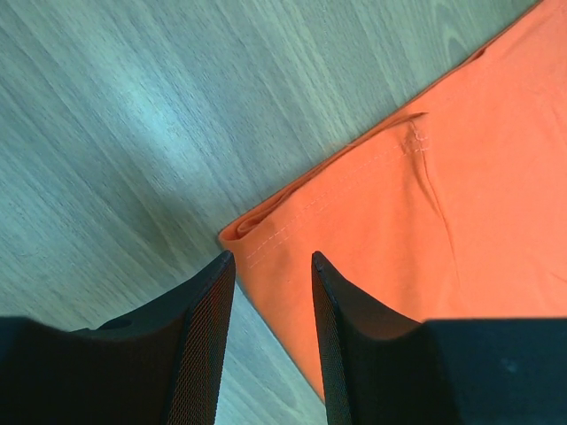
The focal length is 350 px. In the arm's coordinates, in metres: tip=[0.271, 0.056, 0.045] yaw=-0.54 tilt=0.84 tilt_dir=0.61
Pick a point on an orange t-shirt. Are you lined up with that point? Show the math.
Orange t-shirt: at (438, 212)
Spot straight below the gripper: (249, 247)
Gap right in the image ≈ 0.132 m
Gap up in the image ≈ 0.010 m
Image right, in the arm's axes = (cos(yaw), sin(yaw)) = (cos(-0.54), sin(-0.54)) = (0.858, -0.514)
Image up, in the arm's axes = (-sin(yaw), cos(yaw)) = (0.514, 0.858)
Move = gap right * image right + gap up * image up = 0.132 * (0.858, -0.514) + 0.010 * (0.514, 0.858) = (0.118, -0.059) m
New position = tip + move = (0.271, 0.056) + (0.118, -0.059) = (0.389, -0.003) m
Length of the move = sqrt(0.118^2 + (-0.059)^2) = 0.132 m
Lined up (within 0.02 m)? 0.132 >= 0.02, so no
